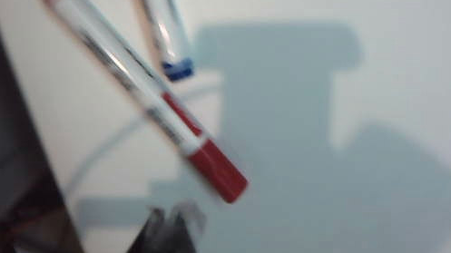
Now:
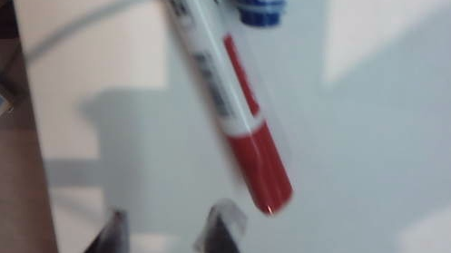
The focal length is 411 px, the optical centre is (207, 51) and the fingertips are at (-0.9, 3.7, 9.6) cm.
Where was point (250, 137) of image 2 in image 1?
[201, 150]
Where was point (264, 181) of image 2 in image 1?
[221, 178]
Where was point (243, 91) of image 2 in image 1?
[185, 123]
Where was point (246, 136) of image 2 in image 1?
[198, 151]
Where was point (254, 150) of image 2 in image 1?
[206, 158]
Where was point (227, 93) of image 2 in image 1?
[175, 127]
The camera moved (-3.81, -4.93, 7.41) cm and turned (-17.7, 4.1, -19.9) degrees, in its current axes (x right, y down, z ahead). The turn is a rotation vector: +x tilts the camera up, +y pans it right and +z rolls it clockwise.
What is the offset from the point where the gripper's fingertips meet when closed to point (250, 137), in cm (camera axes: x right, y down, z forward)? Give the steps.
Match in image 1: (201, 150)
Lens distortion: small
Without the rotation = (201, 150) rotated by (17.7, -4.1, 19.9) degrees = (161, 11)
Parallax in y = 11 - 137 = -126 px
Pixels from centre = 11 - 51 = -40 px
Depth = (focal length × move down - pixels from centre × move ahead) / parallax = (411 × (-4.93) - (-40) × 7.41) / (-126) = (-2026.23 - (-296.4)) / (-126) = -1729.83 / (-126) = 13.7 cm
Right of the camera = (x - centre x) × depth / focal length = (250 - 207) × 13.7 / 411 = 1.4 cm
Down from the camera = (y - centre y) × depth / focal length = (137 - 51) × 13.7 / 411 = 2.9 cm
Offset = (right, down, depth) - fingertips = (1.4, 2.9, 13.7) - (-0.9, 3.7, 9.6) = (2.3, -0.8, 4.1) cm
Between the fingers? no
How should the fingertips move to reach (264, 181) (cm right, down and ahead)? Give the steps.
Match in image 1: (221, 178)
Lens distortion: small
Without the rotation = (221, 178) rotated by (17.7, -4.1, 19.9) degrees = (171, 42)
Parallax in y = 42 - 181 = -139 px
Pixels from centre = 42 - 51 = -9 px
Depth = (focal length × move down - pixels from centre × move ahead) / parallax = (411 × (-4.93) - (-9) × 7.41) / (-139) = (-2026.23 - (-66.69)) / (-139) = -1959.54 / (-139) = 14.1 cm
Right of the camera = (x - centre x) × depth / focal length = (264 - 207) × 14.1 / 411 = 2.0 cm
Down from the camera = (y - centre y) × depth / focal length = (181 - 51) × 14.1 / 411 = 4.5 cm
Offset = (right, down, depth) - fingertips = (2.0, 4.5, 14.1) - (-0.9, 3.7, 9.6) = (2.9, 0.8, 4.5) cm
Between the fingers? no
